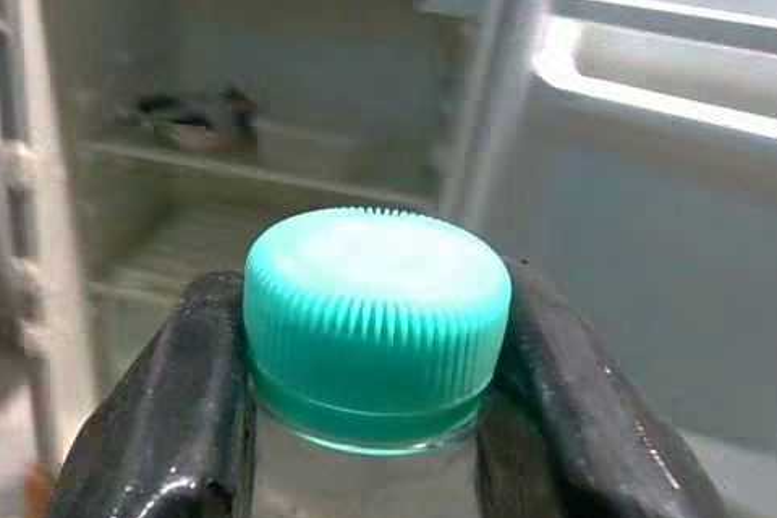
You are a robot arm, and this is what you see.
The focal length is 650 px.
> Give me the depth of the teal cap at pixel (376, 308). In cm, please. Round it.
7 cm
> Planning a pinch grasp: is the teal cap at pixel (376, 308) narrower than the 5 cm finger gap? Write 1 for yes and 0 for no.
1
